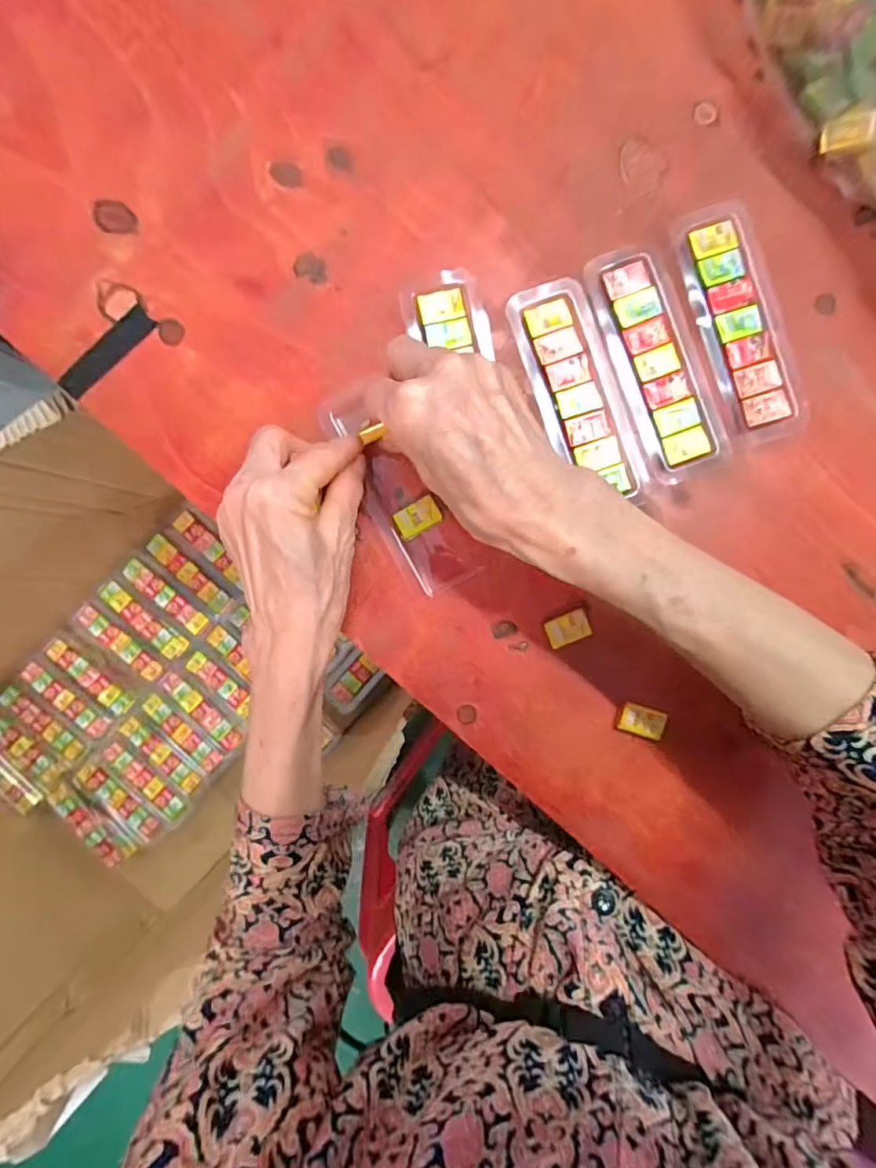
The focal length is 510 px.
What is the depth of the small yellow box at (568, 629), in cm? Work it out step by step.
Edges: (546, 637), (589, 620)
Actual span ≈ 2.8 cm
Apparent span = sqrt((589 - 546)^2 + (637 - 620)^2) = 46 px
Depth = focal length * actual span / apparent span = 510 * 2.8 / 46 = 31.0 cm
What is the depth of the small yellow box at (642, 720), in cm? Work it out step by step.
Edges: (617, 715), (665, 730)
Actual span ≈ 3.0 cm
Apparent span = sqrt((665 - 617)^2 + (730 - 715)^2) = 50 px
Depth = focal length * actual span / apparent span = 510 * 3.0 / 50 = 30.6 cm
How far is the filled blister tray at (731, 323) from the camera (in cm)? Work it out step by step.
Edges: (701, 210), (772, 441)
Actual span ≈ 14.2 cm
Apparent span = sqrt((772 - 701)^2 + (441 - 210)^2) = 242 px
Depth = focal length * actual span / apparent span = 510 * 14.2 / 242 = 29.9 cm
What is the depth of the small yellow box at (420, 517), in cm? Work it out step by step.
Edges: (395, 531), (439, 505)
Actual span ≈ 3.0 cm
Apparent span = sqrt((439 - 395)^2 + (531 - 505)^2) = 51 px
Depth = focal length * actual span / apparent span = 510 * 3.0 / 51 = 30.0 cm
